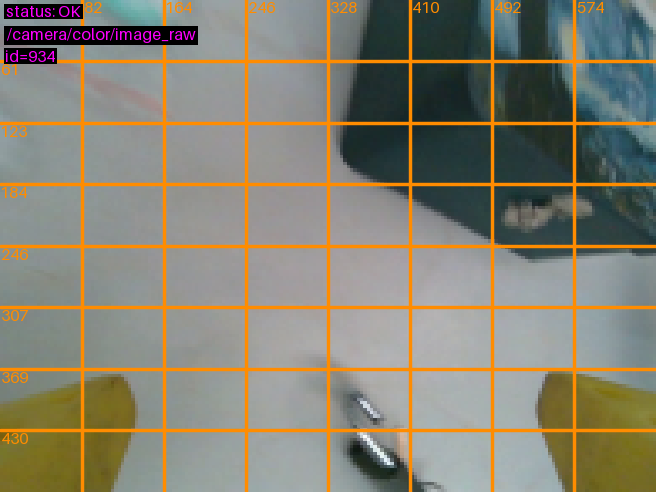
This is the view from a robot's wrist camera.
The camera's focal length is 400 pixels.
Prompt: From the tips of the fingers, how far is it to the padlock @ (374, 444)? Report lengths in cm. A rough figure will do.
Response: 9 cm

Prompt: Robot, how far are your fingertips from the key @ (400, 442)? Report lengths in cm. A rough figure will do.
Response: 11 cm

